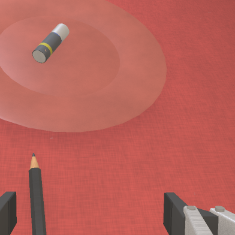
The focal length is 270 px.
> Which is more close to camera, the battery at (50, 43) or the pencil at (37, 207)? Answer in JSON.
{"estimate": "pencil"}
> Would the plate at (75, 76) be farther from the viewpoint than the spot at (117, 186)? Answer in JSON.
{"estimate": true}
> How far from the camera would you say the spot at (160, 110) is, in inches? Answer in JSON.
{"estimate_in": 12.8}
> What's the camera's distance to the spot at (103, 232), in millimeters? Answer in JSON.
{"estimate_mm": 222}
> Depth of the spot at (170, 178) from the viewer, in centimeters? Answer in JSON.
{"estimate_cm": 27.2}
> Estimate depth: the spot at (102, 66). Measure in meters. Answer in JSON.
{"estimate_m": 0.343}
